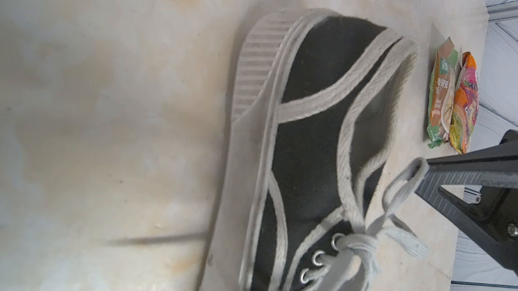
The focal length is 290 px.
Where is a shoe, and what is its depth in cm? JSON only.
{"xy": [323, 70], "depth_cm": 12.9}
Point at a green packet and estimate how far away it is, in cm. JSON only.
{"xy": [442, 84], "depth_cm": 42.2}
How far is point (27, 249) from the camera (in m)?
0.104
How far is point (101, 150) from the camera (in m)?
0.118
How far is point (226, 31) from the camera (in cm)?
15.6
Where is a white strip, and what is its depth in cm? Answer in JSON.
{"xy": [303, 107], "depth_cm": 12.4}
